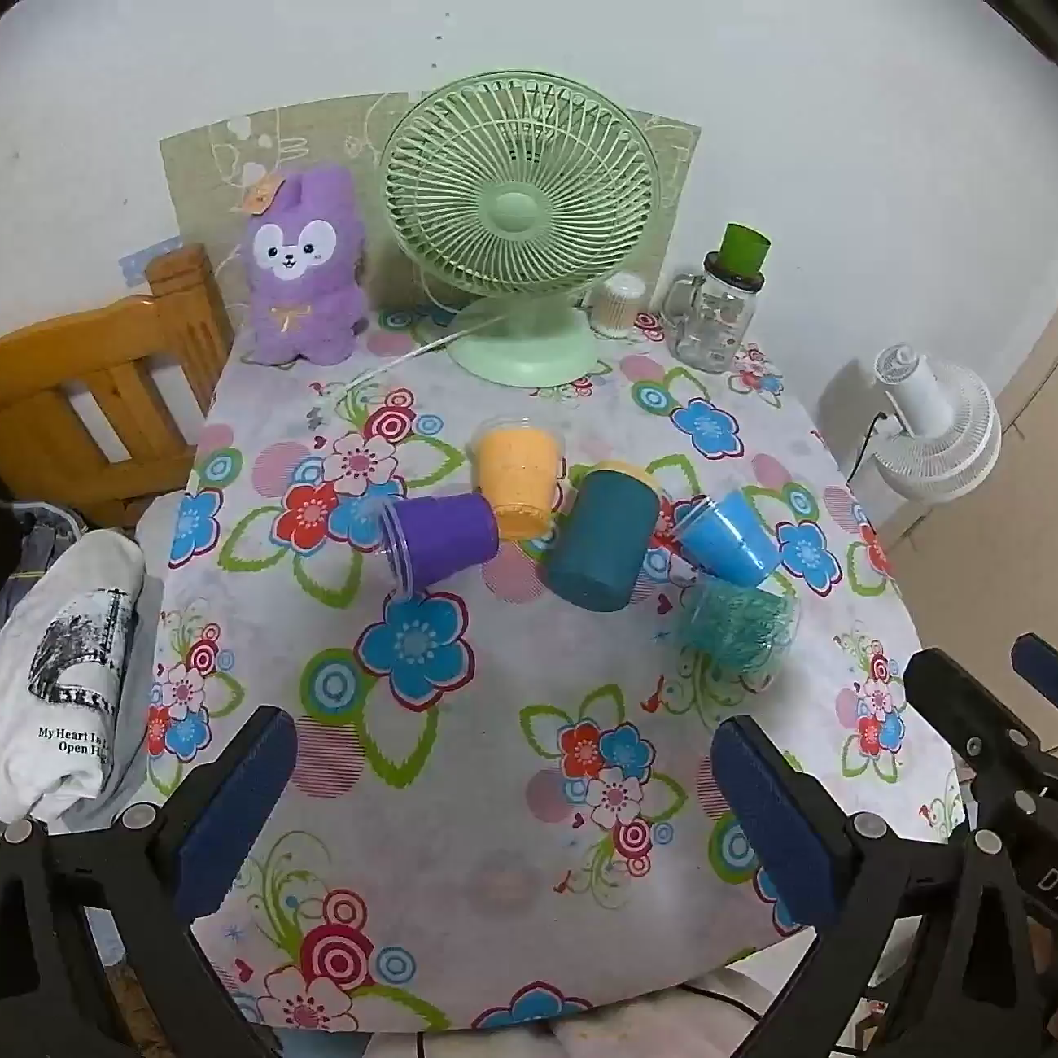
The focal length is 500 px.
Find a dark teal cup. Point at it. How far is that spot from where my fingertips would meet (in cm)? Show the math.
Where the fingertips would meet: pixel (499, 697), depth ≈ 13.1 cm
Dark teal cup: pixel (601, 542), depth ≈ 35.1 cm
Ahead = object depth - fingertip depth = 35.1 - 13.1 = 22.0 cm
Right of the fingertips ≈ 7.2 cm
Down from the fingertips ≈ -5.3 cm
Straight-line distance = √(ahead² + right² + down²) = √(22.0² + 7.2² + (-5.3)²) = 23.7 cm
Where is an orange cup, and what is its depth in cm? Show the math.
Position in the image: (518, 481)
Edges: (518, 426), (518, 542)
Apparent size = 542 - 426 = 116 px
Physical size ≈ 9.1 cm
Depth = focal length × physical size / apparent size = 500 × 9.1 / 116 = 39.2 cm
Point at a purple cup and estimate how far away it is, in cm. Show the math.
Position in the image: (443, 539)
Edges: (425, 496), (457, 573)
Apparent size = √((457 - 425)² + (573 - 496)²) = 83 px
Physical size ≈ 5.8 cm
Depth = focal length × physical size / apparent size = 500 × 5.8 / 83 = 34.9 cm
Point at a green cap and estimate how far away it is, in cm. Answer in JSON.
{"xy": [744, 251], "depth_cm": 40.9}
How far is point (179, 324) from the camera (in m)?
0.455
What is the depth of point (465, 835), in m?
0.294
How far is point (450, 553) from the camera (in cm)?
34.1
